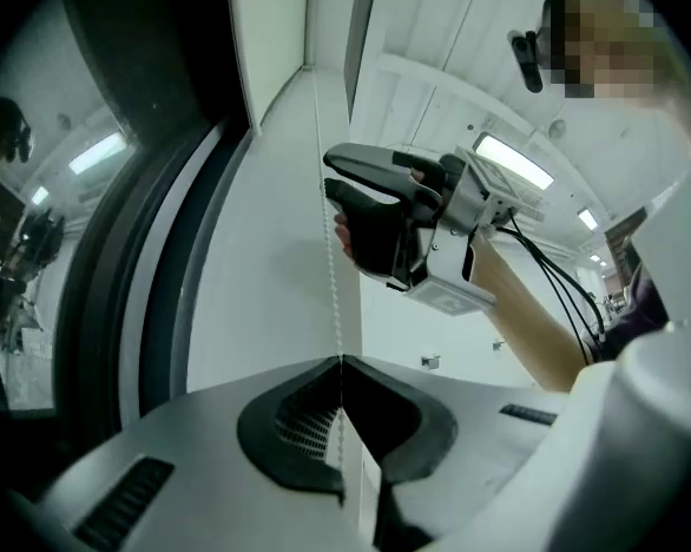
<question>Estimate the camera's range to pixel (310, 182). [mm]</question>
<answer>About 303 millimetres.</answer>
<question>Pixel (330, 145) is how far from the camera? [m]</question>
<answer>About 0.35 metres from the camera.</answer>
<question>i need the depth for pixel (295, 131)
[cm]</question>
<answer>The camera is 36 centimetres from pixel (295, 131).</answer>
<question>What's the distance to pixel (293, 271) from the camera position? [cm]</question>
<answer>Depth: 25 centimetres.</answer>
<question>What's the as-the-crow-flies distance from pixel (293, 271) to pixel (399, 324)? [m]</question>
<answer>Looks like 2.07 metres.</answer>
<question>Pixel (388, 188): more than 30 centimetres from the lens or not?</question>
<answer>nope</answer>
